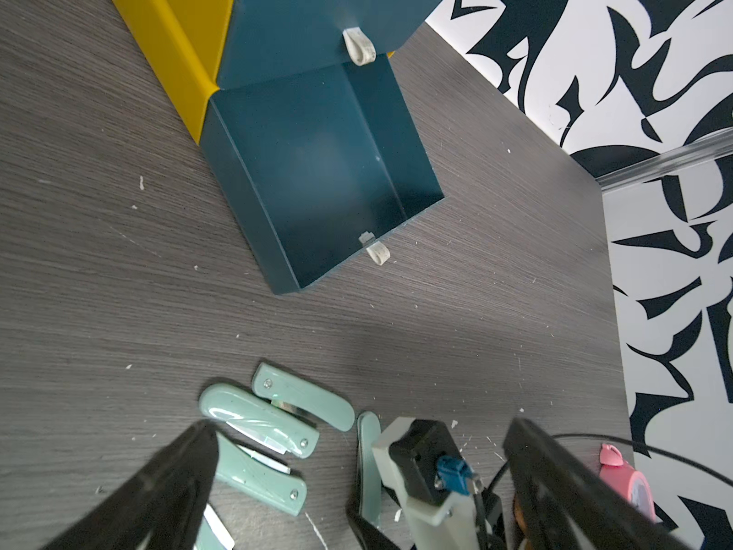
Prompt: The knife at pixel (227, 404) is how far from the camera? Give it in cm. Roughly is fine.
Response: 22

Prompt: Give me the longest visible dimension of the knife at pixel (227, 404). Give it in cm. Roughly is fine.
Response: 10

